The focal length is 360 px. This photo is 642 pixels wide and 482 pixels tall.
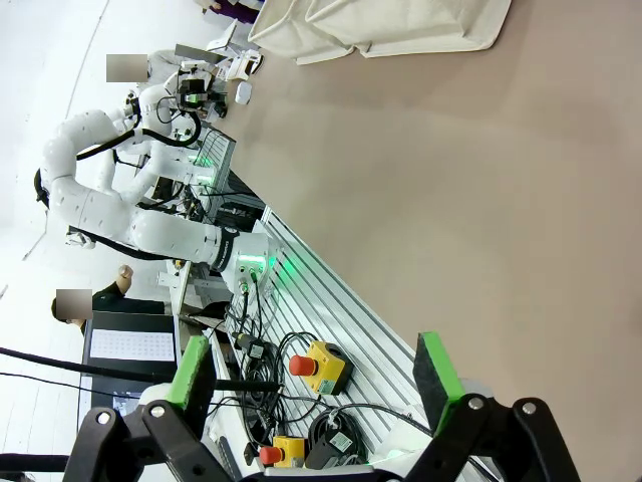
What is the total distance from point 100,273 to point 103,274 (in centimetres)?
5.6

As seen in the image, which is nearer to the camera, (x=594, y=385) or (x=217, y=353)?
(x=594, y=385)

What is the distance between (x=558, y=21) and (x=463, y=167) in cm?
18.4

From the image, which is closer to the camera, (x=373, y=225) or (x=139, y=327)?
(x=373, y=225)

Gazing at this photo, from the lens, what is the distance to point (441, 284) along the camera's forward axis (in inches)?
13.01

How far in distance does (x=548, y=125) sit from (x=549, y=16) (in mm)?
125

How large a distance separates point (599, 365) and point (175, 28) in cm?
519.4

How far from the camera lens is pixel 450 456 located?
0.08 m

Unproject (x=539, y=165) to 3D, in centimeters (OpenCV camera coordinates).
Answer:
(18.1, -6.9, 26.0)

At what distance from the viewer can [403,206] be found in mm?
396

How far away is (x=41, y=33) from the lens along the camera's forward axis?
3055 mm

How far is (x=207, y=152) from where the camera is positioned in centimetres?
255.5

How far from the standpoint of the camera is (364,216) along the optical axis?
1.498 ft

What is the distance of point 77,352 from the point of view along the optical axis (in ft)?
10.03

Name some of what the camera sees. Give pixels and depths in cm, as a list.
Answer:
- basket (391, 25): 36.2 cm

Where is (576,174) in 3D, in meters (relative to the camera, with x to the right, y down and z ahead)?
(0.197, -0.057, 0.229)

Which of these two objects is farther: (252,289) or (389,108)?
(252,289)

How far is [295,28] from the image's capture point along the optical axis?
535 millimetres
